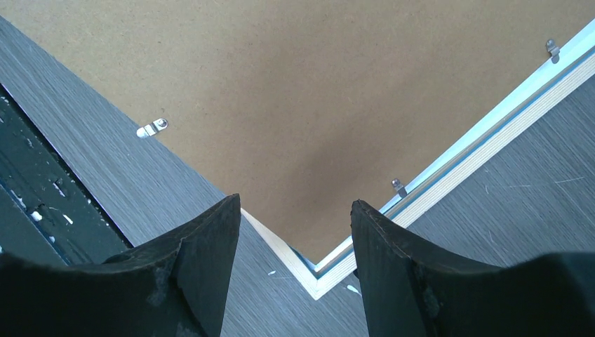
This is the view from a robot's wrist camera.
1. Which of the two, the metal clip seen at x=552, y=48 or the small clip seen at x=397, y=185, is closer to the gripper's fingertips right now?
The small clip.
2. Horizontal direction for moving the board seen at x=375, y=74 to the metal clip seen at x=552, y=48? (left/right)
Right.
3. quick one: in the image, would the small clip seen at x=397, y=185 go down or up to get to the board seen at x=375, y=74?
Up.
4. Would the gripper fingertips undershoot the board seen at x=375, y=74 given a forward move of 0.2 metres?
No.
